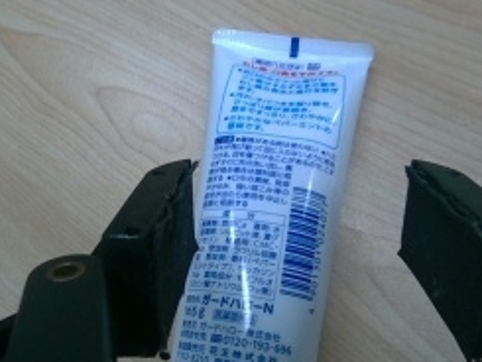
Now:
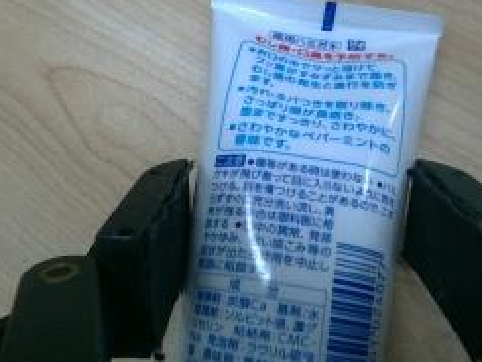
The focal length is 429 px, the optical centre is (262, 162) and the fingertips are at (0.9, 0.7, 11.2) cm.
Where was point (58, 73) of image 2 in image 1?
[103, 92]
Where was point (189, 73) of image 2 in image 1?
[197, 89]
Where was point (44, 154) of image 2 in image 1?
[93, 147]
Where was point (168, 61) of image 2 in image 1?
[182, 82]
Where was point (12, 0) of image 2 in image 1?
[72, 42]
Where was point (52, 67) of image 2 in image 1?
[99, 88]
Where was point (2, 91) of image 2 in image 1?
[64, 105]
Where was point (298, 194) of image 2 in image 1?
[268, 158]
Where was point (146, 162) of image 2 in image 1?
[166, 150]
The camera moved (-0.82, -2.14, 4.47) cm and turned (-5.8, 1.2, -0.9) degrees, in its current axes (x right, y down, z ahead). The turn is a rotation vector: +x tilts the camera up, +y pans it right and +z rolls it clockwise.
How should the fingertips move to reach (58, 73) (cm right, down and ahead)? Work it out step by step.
In image 1: (103, 92)
Lens distortion: small
With the camera's turn undone = (103, 92) rotated by (5.8, -1.2, 0.9) degrees = (90, 43)
Shift in x = 90 - 58 = 32 px
Pixels from centre = 90 - 262 = -172 px
Depth = (focal length * move right - pixels from centre * move ahead) / shift = (429 * (-0.82) - (-172) * 4.47) / 32 = (-351.78 - (-768.84)) / 32 = 417.06 / 32 = 13.0 cm
Right of the camera = (x - centre x) * depth / focal length = (58 - 262) * 13.0 / 429 = -6.2 cm
Down from the camera = (y - centre y) * depth / focal length = (73 - 162) * 13.0 / 429 = -2.7 cm
From the fingertips = (right, down, depth) - fingertips = (-6.2, -2.7, 13.0) - (0.9, 0.7, 11.2) = (-7.1, -3.4, 1.8) cm
Between the fingers? no
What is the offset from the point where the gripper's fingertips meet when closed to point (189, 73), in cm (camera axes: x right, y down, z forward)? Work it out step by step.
In image 1: (197, 89)
Lens distortion: small
With the camera's turn undone = (197, 89) rotated by (5.8, -1.2, 0.9) degrees = (188, 42)
Shift in y = 42 - 73 = -31 px
Pixels from centre = 42 - 162 = -120 px
Depth = (focal length * move down - pixels from centre * move ahead) / shift = (429 * (-2.14) - (-120) * 4.47) / (-31) = (-918.06 - (-536.4)) / (-31) = -381.66 / (-31) = 12.3 cm
Right of the camera = (x - centre x) * depth / focal length = (189 - 262) * 12.3 / 429 = -2.1 cm
Down from the camera = (y - centre y) * depth / focal length = (73 - 162) * 12.3 / 429 = -2.6 cm
From the fingertips = (right, down, depth) - fingertips = (-2.1, -2.6, 12.3) - (0.9, 0.7, 11.2) = (-3.0, -3.3, 1.1) cm
Between the fingers? no
